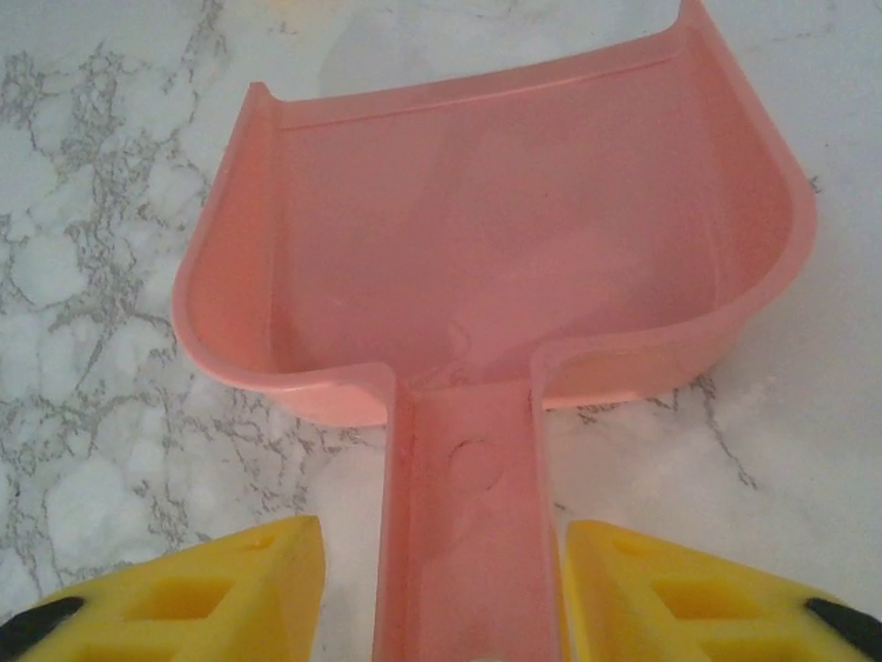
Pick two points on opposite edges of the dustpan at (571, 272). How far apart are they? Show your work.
Physical size ≈ 11.1 cm
Endpoints: (322, 422), (785, 144)
Size in the image = √((785 − 322)² + (422 − 144)²) = 540 px
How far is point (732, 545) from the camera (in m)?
0.104
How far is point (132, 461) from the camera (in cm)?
14.2
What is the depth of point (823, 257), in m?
0.127
